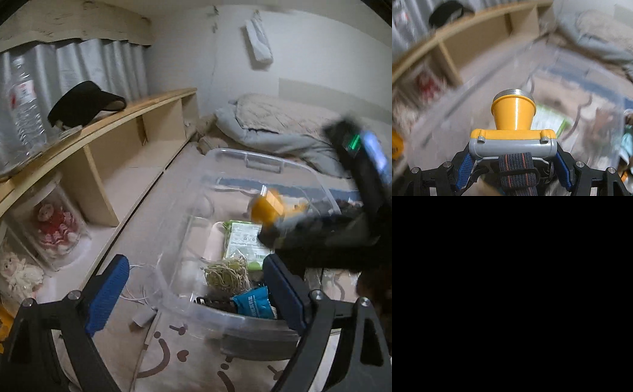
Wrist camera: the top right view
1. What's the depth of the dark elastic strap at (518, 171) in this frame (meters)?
The depth of the dark elastic strap at (518, 171) is 0.069 m.
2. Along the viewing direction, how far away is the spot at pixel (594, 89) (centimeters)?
The distance from the camera to the spot at pixel (594, 89) is 41.5 cm.
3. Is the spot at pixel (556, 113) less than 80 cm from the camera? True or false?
True.
